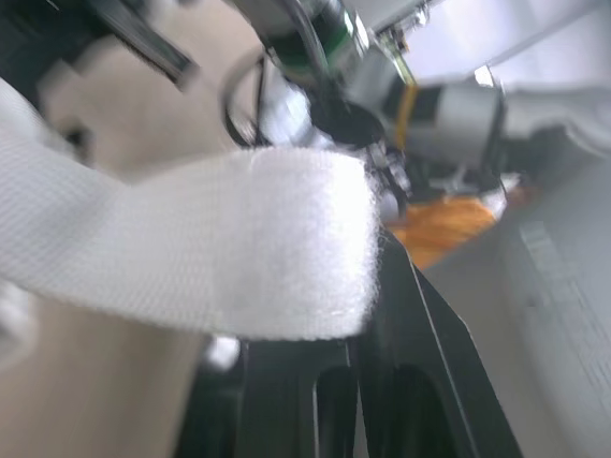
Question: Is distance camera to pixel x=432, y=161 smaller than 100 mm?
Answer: no

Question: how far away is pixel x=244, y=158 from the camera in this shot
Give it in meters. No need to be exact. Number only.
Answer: 0.06

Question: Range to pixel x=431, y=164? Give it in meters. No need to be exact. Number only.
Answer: 0.33

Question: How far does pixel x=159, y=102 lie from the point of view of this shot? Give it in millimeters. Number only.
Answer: 313

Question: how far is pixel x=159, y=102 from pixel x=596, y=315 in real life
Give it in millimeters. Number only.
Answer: 315

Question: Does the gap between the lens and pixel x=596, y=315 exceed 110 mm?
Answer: yes

